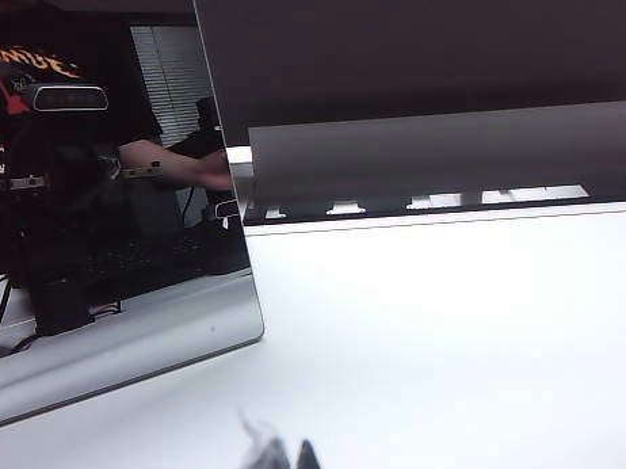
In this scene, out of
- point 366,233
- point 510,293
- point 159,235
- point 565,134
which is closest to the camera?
point 159,235

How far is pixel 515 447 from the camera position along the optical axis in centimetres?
29.8

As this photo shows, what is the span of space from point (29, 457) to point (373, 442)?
177 mm

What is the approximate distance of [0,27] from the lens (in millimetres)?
301

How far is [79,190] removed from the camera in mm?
333

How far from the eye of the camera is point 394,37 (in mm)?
572

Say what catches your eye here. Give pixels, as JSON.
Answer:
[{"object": "leaning mirror", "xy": [67, 176]}]

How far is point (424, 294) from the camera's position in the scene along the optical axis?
1.376 feet

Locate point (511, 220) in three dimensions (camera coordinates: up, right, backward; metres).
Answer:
(0.012, 0.163, -0.498)

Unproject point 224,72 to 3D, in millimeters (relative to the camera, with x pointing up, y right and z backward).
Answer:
(158, -86, -601)

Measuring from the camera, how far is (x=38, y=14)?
0.999ft

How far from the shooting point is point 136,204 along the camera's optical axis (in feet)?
1.136

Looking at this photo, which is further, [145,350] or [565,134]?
[565,134]

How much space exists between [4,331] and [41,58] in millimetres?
145

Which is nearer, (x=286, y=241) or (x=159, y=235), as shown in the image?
(x=159, y=235)

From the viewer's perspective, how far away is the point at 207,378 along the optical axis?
36.8cm

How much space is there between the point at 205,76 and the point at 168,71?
19 millimetres

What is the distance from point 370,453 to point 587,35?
1.467ft
